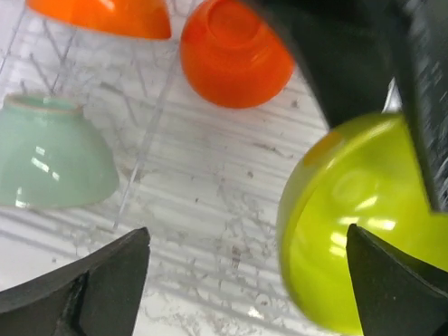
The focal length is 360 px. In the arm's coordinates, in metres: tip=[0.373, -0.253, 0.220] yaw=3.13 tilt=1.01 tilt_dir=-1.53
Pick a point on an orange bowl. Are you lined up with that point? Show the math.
Orange bowl: pixel (237, 63)
Going straight down, the gripper lands at: (267, 235)
Error right in the picture ≈ -0.021 m
Error up in the picture ≈ 0.144 m
Picture right, in the arm's axes = (cos(yaw), sin(yaw)) = (cos(3.13), sin(3.13)) = (-1.000, 0.012)
Picture up, in the arm's axes = (-sin(yaw), cos(yaw)) = (-0.012, -1.000)
Move = error right * picture right + error up * picture up = -0.021 * (-1.000, 0.012) + 0.144 * (-0.012, -1.000) = (0.019, -0.144) m
Target = tip + move = (0.373, -0.253) + (0.019, -0.144) = (0.392, -0.397) m
Distance to move = sqrt(0.019^2 + (-0.144)^2) = 0.145 m
Lined up (within 0.02 m)? 0.145 >= 0.02, so no
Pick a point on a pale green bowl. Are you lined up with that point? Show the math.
Pale green bowl: pixel (33, 154)
Going straight down, the gripper lands at: (267, 235)
Error right in the picture ≈ -0.161 m
Error up in the picture ≈ 0.057 m
Picture right, in the arm's axes = (cos(yaw), sin(yaw)) = (cos(3.13), sin(3.13)) = (-1.000, 0.012)
Picture up, in the arm's axes = (-sin(yaw), cos(yaw)) = (-0.012, -1.000)
Move = error right * picture right + error up * picture up = -0.161 * (-1.000, 0.012) + 0.057 * (-0.012, -1.000) = (0.160, -0.059) m
Target = tip + move = (0.373, -0.253) + (0.160, -0.059) = (0.533, -0.312) m
Distance to move = sqrt(0.160^2 + (-0.059)^2) = 0.171 m
Lined up (within 0.02 m)? 0.171 >= 0.02, so no
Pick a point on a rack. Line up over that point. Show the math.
Rack: pixel (204, 169)
Going straight down, the gripper lands at: (267, 235)
Error right in the picture ≈ -0.063 m
Error up in the picture ≈ 0.066 m
Picture right, in the arm's axes = (cos(yaw), sin(yaw)) = (cos(3.13), sin(3.13)) = (-1.000, 0.012)
Picture up, in the arm's axes = (-sin(yaw), cos(yaw)) = (-0.012, -1.000)
Move = error right * picture right + error up * picture up = -0.063 * (-1.000, 0.012) + 0.066 * (-0.012, -1.000) = (0.062, -0.067) m
Target = tip + move = (0.373, -0.253) + (0.062, -0.067) = (0.435, -0.320) m
Distance to move = sqrt(0.062^2 + (-0.067)^2) = 0.091 m
Lined up before the move (within 0.02 m)? 0.091 >= 0.02, so no
